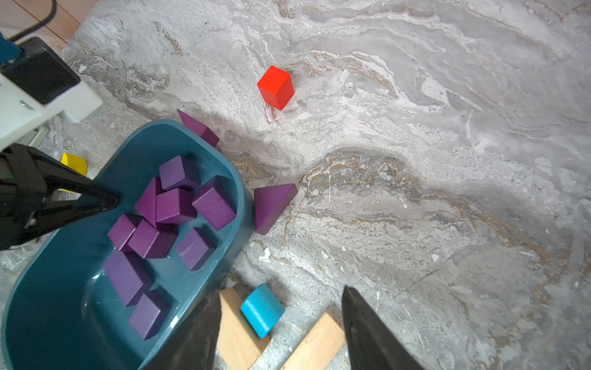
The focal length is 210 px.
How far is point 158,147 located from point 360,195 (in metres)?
0.22

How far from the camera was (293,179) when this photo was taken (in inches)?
9.23

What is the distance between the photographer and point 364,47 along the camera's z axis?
0.26 meters

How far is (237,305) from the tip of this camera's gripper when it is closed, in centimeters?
12.3

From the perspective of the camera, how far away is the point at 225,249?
16.3 cm

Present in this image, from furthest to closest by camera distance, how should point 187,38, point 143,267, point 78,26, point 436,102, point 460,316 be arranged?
point 78,26
point 187,38
point 143,267
point 436,102
point 460,316

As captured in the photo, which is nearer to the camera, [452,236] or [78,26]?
[452,236]

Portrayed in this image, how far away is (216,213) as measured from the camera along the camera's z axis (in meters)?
0.22

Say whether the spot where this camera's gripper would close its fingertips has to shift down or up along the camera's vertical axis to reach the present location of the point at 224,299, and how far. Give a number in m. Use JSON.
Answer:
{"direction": "down", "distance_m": 0.048}

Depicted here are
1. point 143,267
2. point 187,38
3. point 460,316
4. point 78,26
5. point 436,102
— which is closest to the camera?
point 460,316

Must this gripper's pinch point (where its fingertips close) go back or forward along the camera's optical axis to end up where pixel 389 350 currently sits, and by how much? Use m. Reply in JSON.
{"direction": "back", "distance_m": 0.035}

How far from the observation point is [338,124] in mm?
240

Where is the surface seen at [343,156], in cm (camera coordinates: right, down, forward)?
(6.6, -2.7, 22.8)

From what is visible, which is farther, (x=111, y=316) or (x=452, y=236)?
(x=111, y=316)

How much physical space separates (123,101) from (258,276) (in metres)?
0.35

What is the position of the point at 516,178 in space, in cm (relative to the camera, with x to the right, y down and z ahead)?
(20.8, -0.3, 18.4)

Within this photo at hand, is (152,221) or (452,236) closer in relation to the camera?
(452,236)

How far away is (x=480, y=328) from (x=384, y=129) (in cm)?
17.8

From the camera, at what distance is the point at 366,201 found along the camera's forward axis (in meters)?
0.21

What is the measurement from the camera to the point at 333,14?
28.7 centimetres

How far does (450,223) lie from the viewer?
18.7 centimetres

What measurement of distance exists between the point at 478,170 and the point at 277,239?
20.2 cm

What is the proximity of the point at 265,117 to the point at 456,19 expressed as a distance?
247 millimetres

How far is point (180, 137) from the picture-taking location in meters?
0.22

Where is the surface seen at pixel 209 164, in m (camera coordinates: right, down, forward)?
(-0.088, -0.019, 0.248)

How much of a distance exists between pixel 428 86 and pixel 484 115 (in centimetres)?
5.9

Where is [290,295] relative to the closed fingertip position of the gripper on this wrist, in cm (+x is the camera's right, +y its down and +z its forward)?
(0.6, 5.2, 10.6)
